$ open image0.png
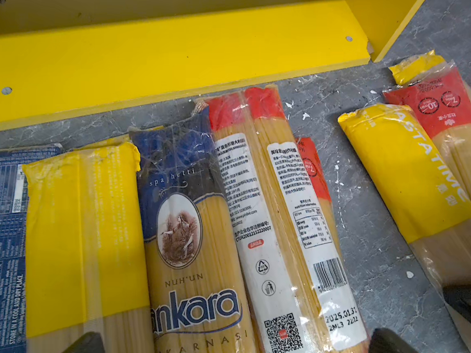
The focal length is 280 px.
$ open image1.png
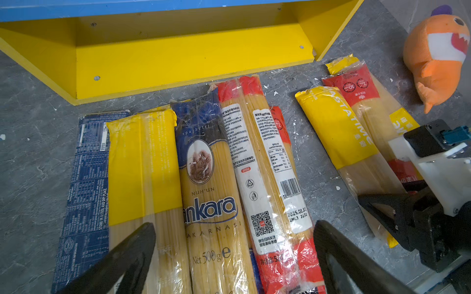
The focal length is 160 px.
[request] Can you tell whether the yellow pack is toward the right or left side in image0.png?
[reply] right
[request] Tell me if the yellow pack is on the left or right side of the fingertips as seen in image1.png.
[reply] right
